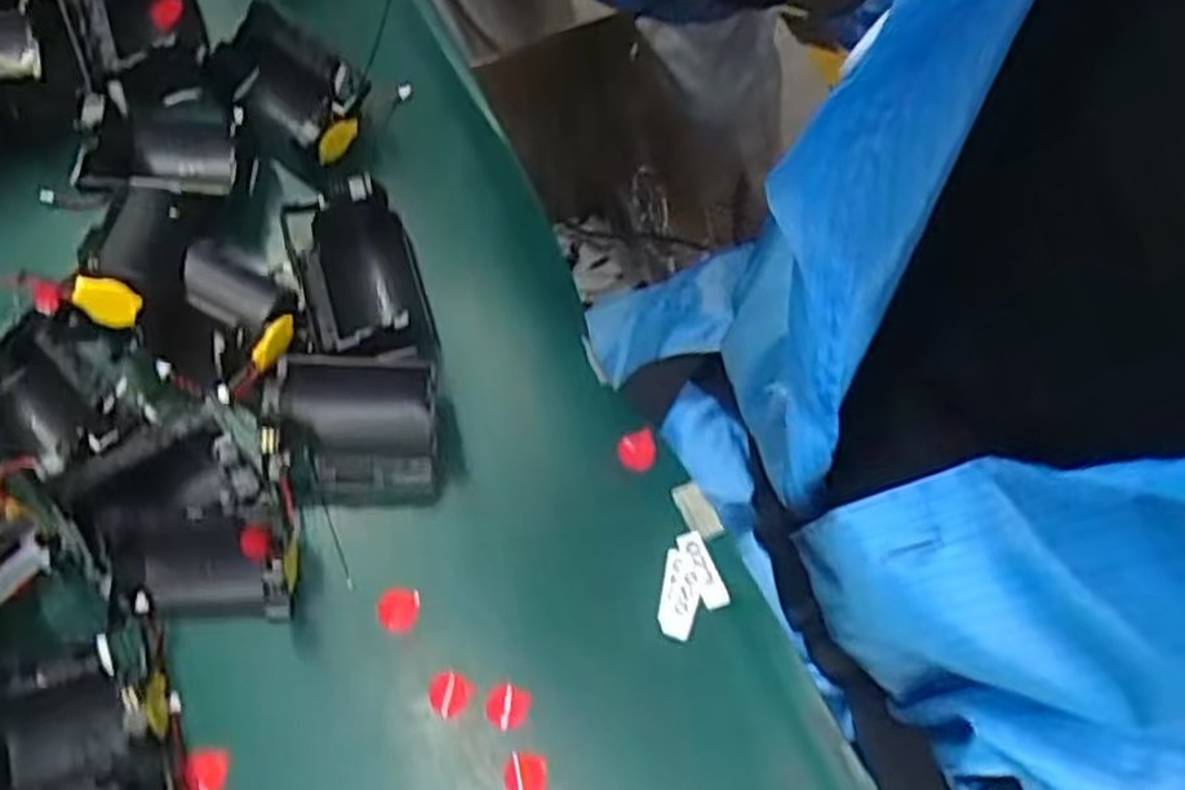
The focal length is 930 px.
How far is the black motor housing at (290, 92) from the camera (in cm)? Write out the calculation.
Endpoints: (219, 44), (354, 143)
True size ≈ 8.0 cm
Size in the image = √((354 - 219)² + (143 - 44)²) = 167 px
Distance = focal length × true size / size in the image = 930 × 8.0 / 167 = 44.6 cm
